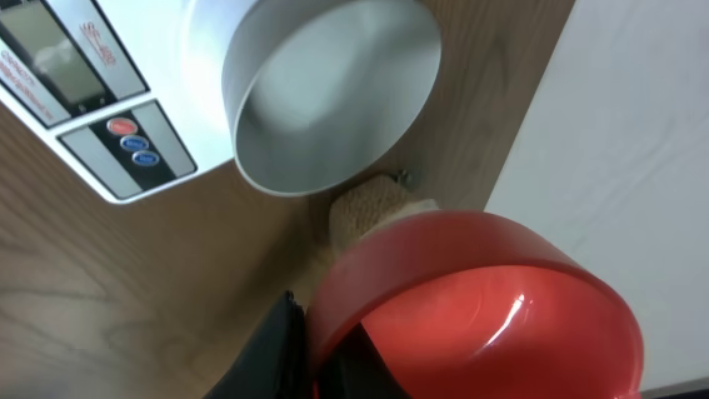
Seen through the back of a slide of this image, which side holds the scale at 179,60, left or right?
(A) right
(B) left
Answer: (A) right
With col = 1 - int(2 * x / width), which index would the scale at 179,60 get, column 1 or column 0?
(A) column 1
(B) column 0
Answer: (A) column 1
